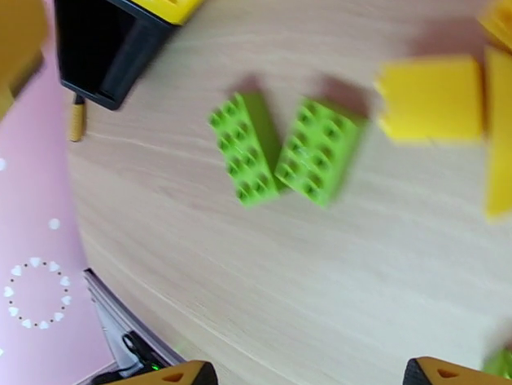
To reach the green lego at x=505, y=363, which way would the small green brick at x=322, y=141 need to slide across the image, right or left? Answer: Right.
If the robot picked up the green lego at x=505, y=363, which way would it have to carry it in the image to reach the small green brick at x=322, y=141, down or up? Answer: Up.
